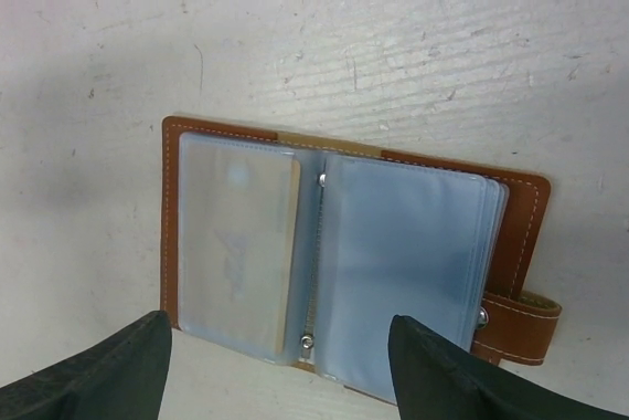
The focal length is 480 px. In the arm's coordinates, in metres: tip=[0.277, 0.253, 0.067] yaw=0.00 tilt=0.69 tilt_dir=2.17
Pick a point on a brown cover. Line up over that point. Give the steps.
Brown cover: at (513, 339)
Spot straight below the gripper: (333, 274)
Error right in the image ~ 0.068 m
Error up in the image ~ -0.013 m
Image right, in the arm's axes = (cos(yaw), sin(yaw)) = (cos(0.00), sin(0.00)) = (1.000, 0.000)
Image up, in the arm's axes = (-sin(yaw), cos(yaw)) = (0.000, 1.000)
Move = error right * image right + error up * image up = 0.068 * (1.000, 0.000) + (-0.013) * (0.000, 1.000) = (0.068, -0.013) m
New position = tip + move = (0.277, 0.253) + (0.068, -0.013) = (0.345, 0.240) m
Length of the move = sqrt(0.068**2 + (-0.013)**2) = 0.069 m
Lined up to begin with (within 0.02 m)? 0.069 >= 0.02, so no
